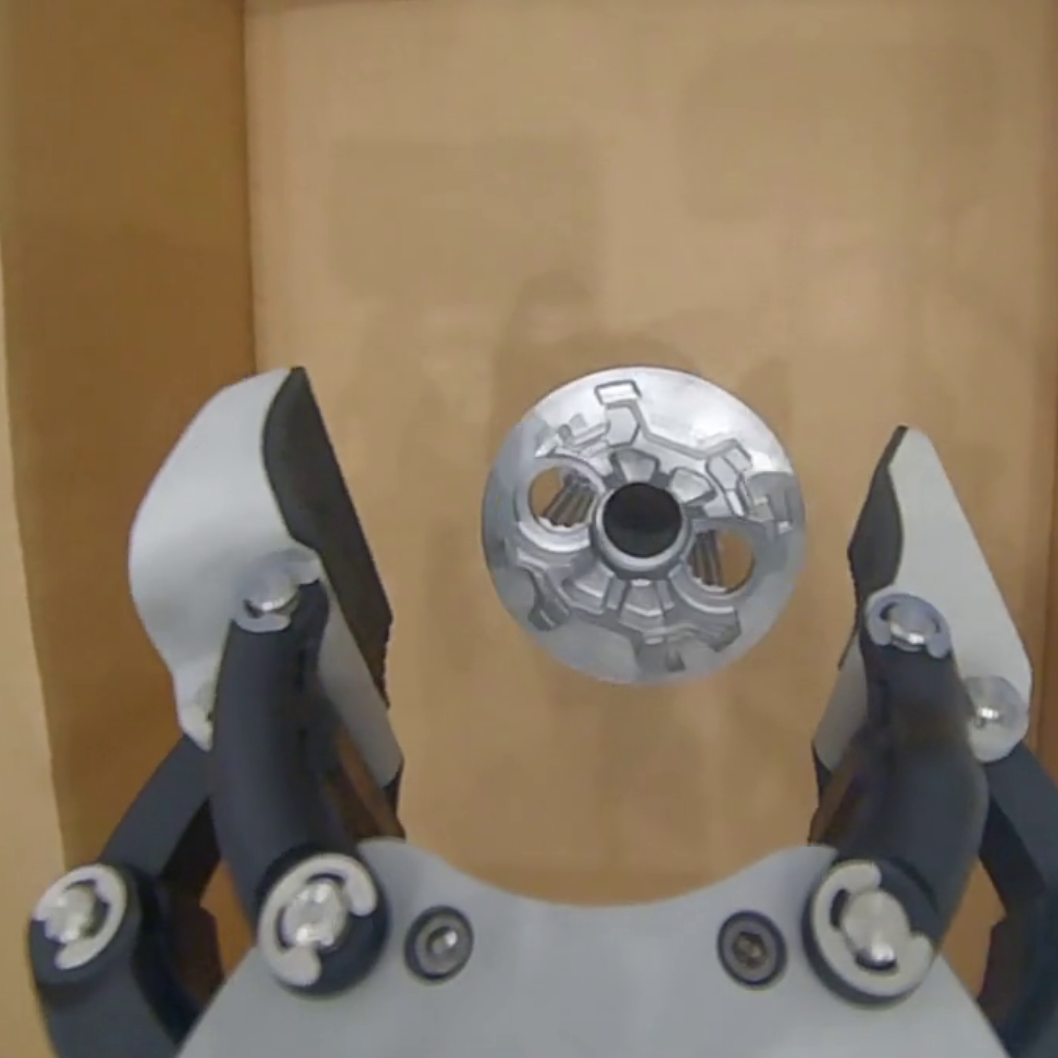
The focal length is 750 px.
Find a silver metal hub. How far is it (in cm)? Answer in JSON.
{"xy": [642, 525], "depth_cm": 13.6}
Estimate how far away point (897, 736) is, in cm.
7.9
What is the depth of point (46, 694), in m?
0.140
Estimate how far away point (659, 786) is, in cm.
19.5
